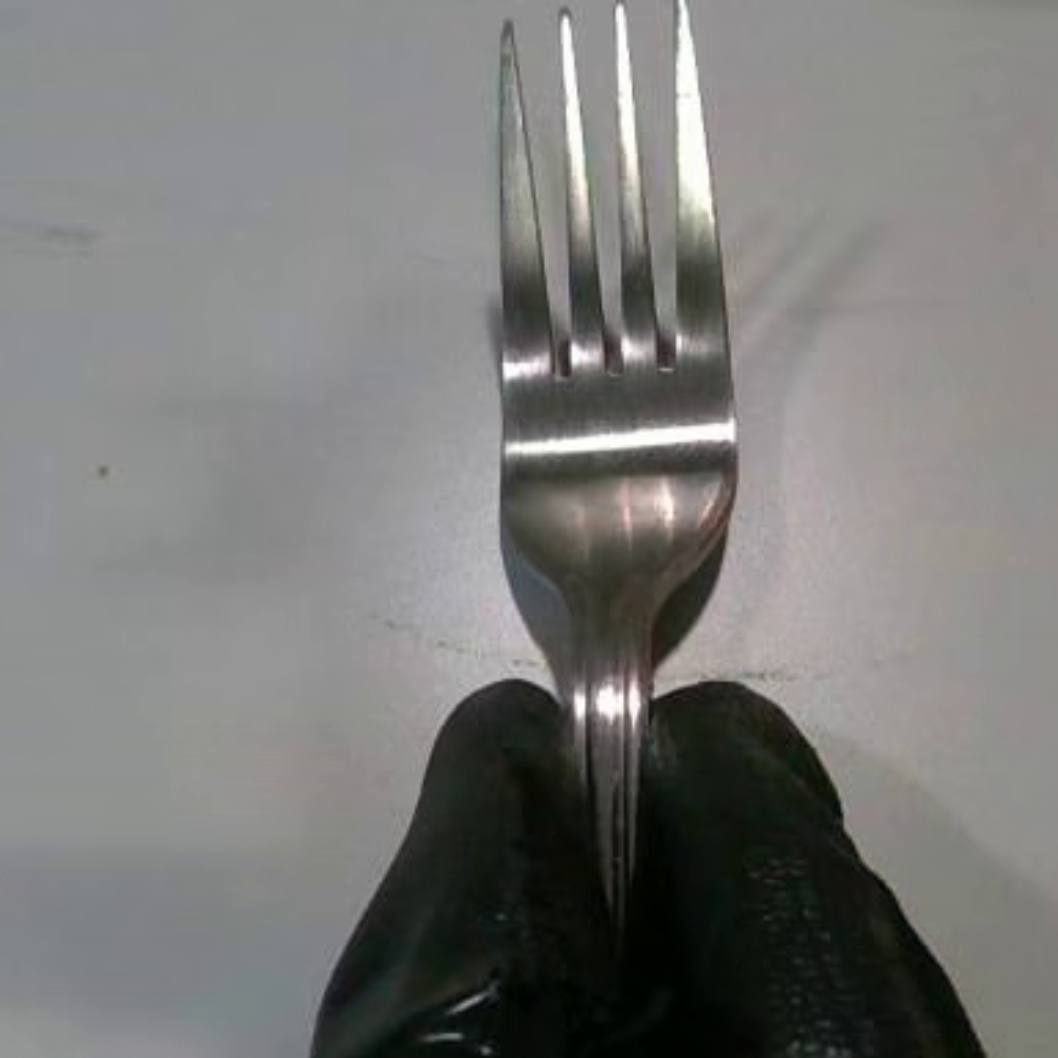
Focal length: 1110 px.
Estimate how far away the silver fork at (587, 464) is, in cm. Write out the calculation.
Actual size ~ 2.4 cm
Endpoints: (504, 464), (735, 464)
Size in the image = 735 - 504 = 231 px
Depth = focal length * actual size / size in the image = 1110 * 2.4 / 231 = 11.5 cm
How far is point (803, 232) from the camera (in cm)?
12.9
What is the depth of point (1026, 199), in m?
0.132
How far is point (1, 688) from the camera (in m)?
0.111
